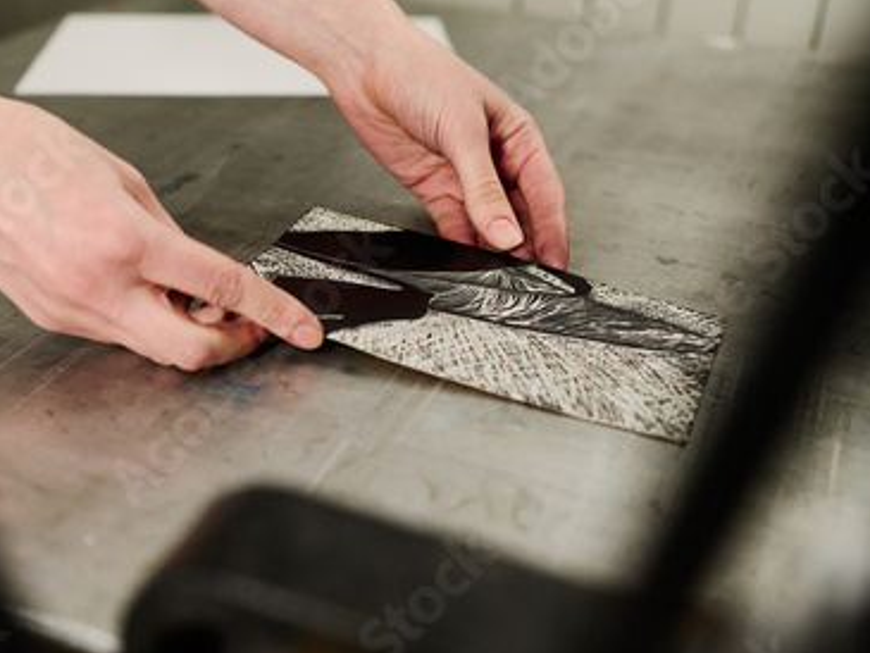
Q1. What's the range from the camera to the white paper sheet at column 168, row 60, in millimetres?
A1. 876 millimetres.

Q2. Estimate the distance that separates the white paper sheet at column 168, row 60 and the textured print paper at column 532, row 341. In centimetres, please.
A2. 41.6 centimetres.

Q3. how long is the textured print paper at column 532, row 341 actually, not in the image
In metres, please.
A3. 0.186 metres.

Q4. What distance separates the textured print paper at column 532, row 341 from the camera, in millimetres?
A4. 548 millimetres.

